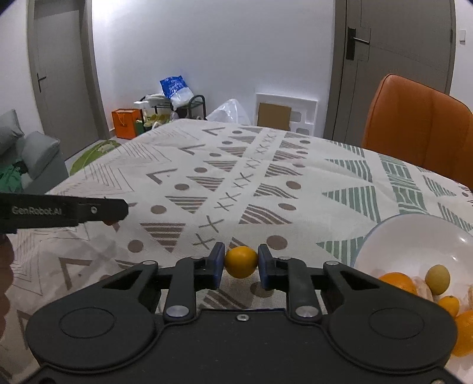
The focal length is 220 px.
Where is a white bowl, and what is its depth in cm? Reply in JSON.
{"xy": [414, 236], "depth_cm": 15.6}
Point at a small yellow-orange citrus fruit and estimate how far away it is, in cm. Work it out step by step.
Pixel: (241, 261)
Endpoints: (241, 245), (241, 278)
Size in the image = 278 - 245 = 33 px
Real size ≈ 1.9 cm
Depth = focal length * real size / size in the image = 220 * 1.9 / 33 = 12.7 cm
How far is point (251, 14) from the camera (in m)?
1.185
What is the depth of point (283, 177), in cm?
27.5
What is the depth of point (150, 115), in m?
1.858
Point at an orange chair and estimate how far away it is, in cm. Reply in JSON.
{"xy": [419, 127], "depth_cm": 46.2}
